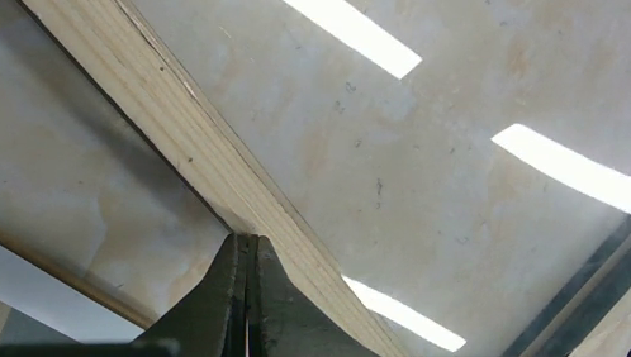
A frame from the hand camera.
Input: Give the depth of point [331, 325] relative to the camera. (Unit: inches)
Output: 3.4 in
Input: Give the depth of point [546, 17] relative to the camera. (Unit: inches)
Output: 8.4 in
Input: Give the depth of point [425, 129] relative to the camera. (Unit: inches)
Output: 7.8 in
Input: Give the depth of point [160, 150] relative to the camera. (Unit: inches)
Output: 5.1 in
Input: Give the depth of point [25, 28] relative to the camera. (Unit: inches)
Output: 4.7 in
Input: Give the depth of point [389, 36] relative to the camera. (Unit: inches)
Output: 7.0 in
